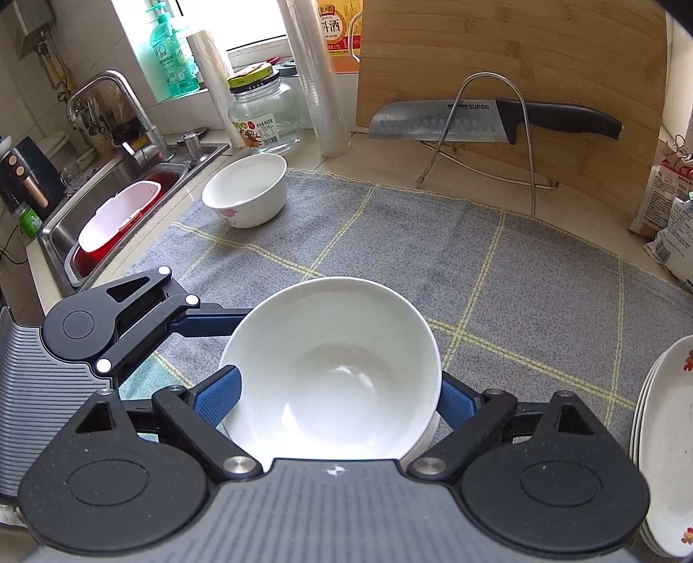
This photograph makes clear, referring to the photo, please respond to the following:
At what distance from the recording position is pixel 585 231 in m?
0.27

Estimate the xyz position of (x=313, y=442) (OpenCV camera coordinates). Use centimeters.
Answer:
(-1.0, 6.8, 14.0)

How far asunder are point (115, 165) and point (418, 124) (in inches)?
38.66

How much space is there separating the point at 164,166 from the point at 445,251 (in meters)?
0.64

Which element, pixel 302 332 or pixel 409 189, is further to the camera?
pixel 409 189

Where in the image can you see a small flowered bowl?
(246, 195)

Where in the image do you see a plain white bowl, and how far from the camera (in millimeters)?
(338, 346), 166 millimeters

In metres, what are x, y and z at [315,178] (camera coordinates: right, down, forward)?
(-0.025, -0.155, 0.405)

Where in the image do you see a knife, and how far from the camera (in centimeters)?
[476, 121], 27.3 centimeters

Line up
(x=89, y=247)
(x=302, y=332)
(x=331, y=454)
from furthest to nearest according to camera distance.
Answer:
(x=89, y=247) > (x=302, y=332) > (x=331, y=454)

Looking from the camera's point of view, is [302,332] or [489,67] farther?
[489,67]

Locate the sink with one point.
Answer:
(121,186)

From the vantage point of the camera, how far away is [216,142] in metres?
0.60

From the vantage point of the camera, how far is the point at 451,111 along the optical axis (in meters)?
0.28

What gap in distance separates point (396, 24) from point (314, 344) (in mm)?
362

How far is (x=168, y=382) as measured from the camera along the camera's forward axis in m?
0.27

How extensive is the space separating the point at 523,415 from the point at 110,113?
124.4cm

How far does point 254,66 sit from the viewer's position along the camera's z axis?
0.39 meters

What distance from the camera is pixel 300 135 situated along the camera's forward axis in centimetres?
49.0

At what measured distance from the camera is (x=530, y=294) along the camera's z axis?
248 millimetres

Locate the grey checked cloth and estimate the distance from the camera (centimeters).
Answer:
(476,269), 27.7 centimeters

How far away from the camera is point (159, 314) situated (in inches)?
5.72
